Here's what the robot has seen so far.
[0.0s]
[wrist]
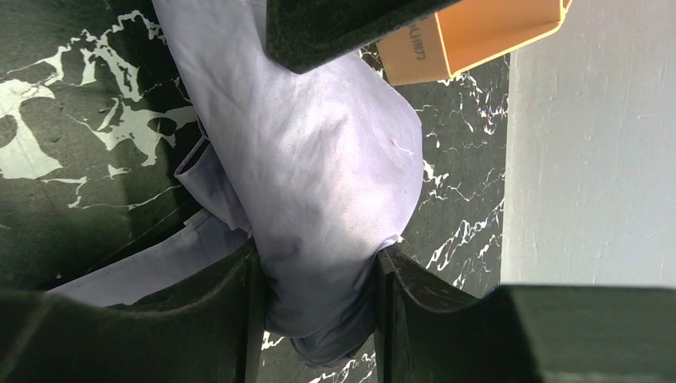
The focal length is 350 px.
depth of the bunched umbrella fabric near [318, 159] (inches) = 4.1
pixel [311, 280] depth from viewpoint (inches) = 4.3
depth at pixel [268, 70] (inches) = 3.8
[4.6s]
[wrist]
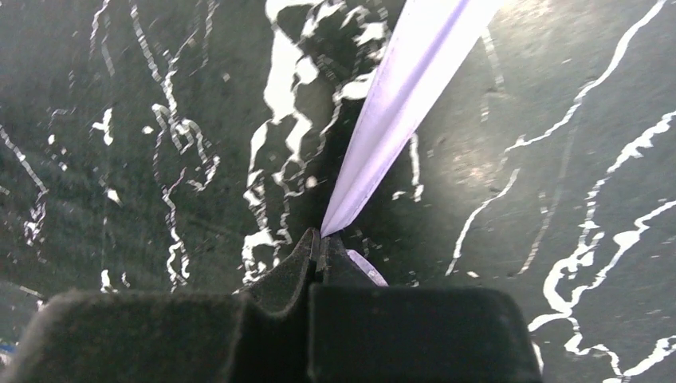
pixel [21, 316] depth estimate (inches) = 8.8
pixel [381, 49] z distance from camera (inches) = 4.5
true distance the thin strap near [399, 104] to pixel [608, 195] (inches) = 3.3
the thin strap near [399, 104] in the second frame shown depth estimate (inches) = 4.7
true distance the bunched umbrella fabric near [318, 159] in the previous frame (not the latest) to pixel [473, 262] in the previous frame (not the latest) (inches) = 13.1
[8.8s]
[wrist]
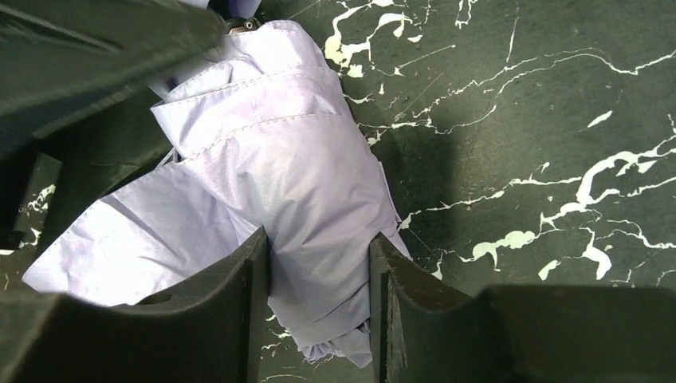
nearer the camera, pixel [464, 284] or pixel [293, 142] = pixel [293, 142]
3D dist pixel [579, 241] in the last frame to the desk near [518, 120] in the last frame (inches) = 2.4
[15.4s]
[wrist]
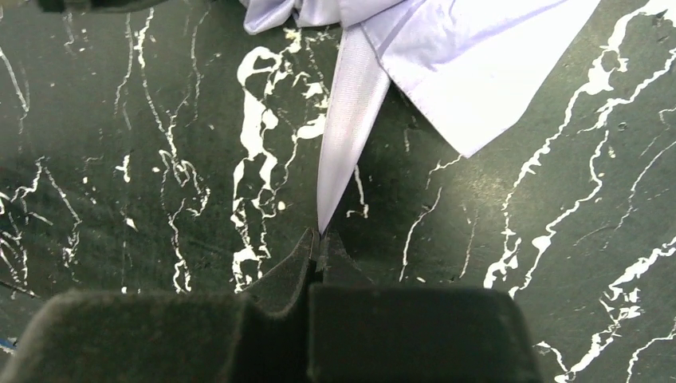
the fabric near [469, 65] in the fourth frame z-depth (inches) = 5.1
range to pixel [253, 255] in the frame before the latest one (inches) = 4.4
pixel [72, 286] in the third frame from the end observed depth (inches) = 7.8
